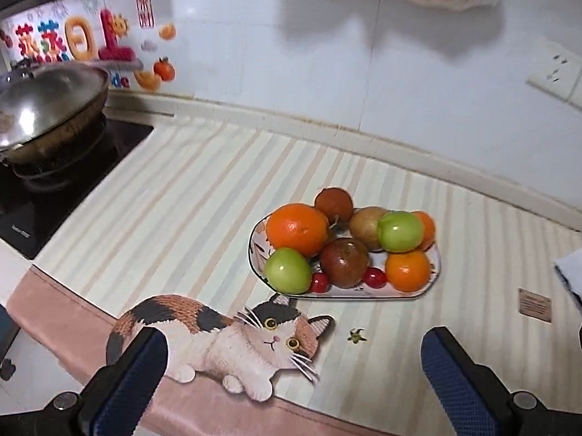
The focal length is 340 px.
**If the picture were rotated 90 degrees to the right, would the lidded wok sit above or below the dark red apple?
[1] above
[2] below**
1

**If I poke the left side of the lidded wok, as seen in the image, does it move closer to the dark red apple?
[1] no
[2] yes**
2

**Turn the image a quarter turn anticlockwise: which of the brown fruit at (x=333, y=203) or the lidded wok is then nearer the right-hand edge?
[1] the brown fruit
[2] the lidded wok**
1

